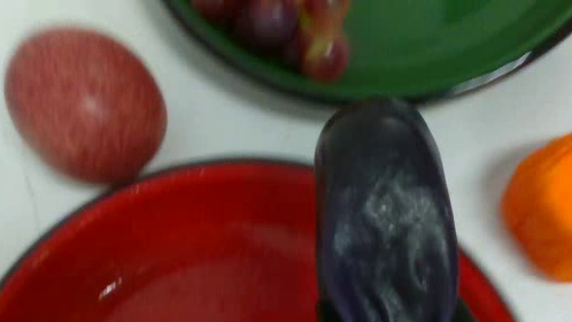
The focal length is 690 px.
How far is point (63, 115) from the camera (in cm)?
25.1
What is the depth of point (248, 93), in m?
0.308
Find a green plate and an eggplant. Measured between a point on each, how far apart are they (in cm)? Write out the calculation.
Green plate: at (429, 39), depth ≈ 30.6 cm
Eggplant: at (389, 247), depth ≈ 17.7 cm
Difference in the image plane ≈ 10.0 cm
Depth difference = 30.6 - 17.7 = 12.9 cm
Distance = sqrt(difference in the image plane^2 + depth difference^2) = sqrt(10.0^2 + 12.9^2) = 16.3 cm
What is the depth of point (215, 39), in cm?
27.6
